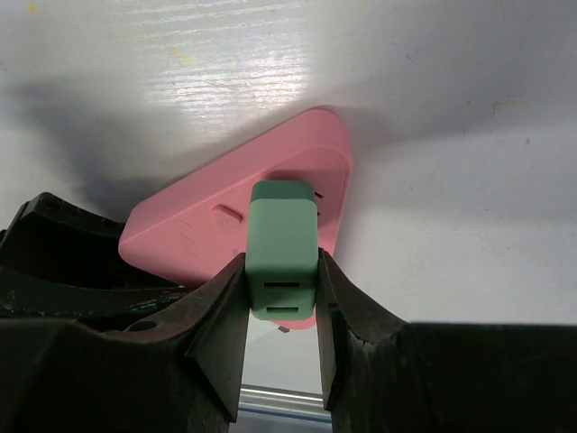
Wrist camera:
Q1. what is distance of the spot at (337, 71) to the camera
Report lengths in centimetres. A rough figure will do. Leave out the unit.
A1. 14

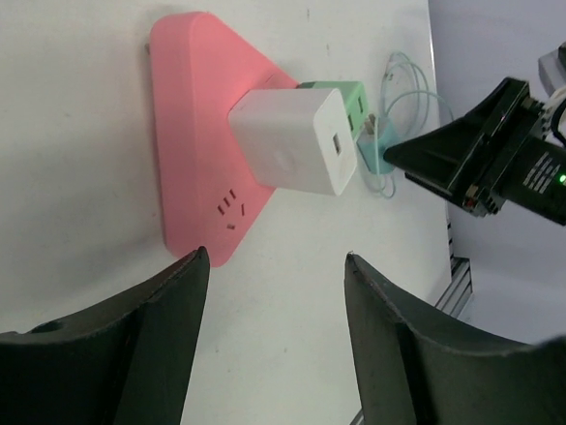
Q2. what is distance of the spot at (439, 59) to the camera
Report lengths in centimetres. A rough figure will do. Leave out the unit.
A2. 61

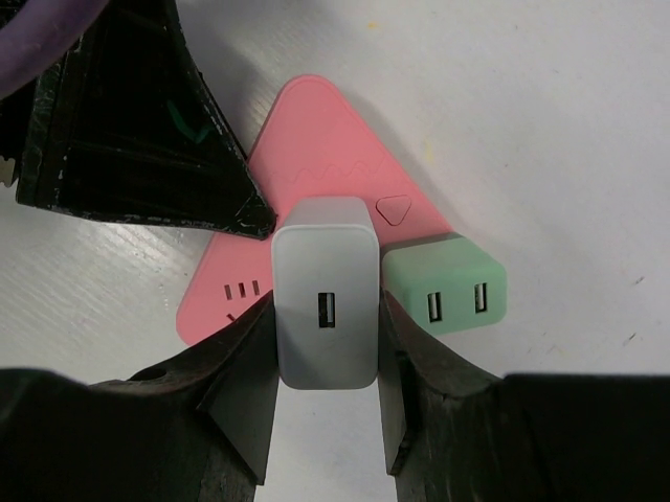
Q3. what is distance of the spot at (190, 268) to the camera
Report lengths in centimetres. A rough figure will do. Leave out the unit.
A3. 22

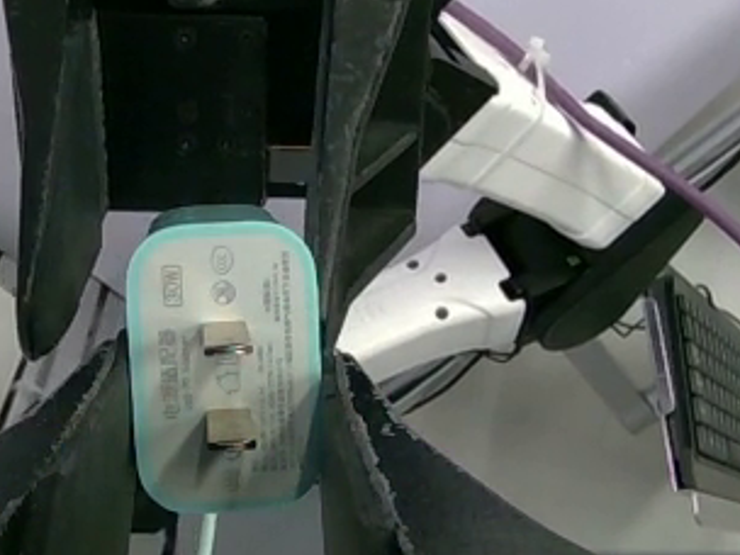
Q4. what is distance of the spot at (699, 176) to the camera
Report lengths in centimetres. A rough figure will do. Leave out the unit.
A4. 79

